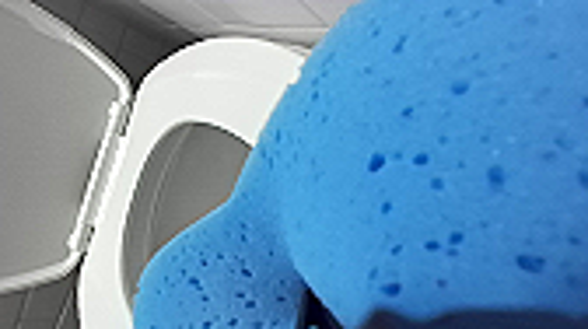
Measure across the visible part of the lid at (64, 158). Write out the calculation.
True size ≈ 31.9 cm
Edge pixels: (64, 26), (64, 271)
Size in the image = 271 − 26 = 245 px
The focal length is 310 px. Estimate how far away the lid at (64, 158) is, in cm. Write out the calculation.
Depth = focal length × true size / size in the image = 310 × 31.9 / 245 = 40.4 cm
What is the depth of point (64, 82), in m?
0.390
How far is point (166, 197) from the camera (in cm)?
43.6
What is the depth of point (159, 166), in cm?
40.3
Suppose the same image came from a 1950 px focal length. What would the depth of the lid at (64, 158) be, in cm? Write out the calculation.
Depth = focal length × true size / size in the image = 1950 × 31.9 / 245 = 253.9 cm
